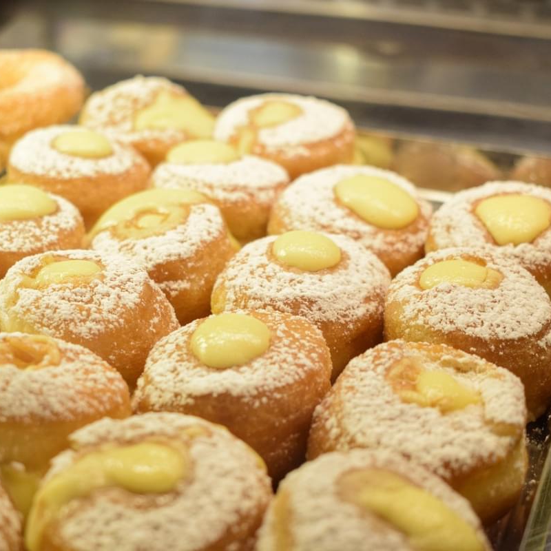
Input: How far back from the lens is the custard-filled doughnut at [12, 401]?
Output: Approximately 41.2 cm.
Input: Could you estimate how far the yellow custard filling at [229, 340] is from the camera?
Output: Roughly 45.3 cm from the viewpoint.
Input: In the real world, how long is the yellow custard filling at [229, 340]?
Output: around 3.1 cm
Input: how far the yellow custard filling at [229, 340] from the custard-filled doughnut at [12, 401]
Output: Best guess: 8.8 cm.
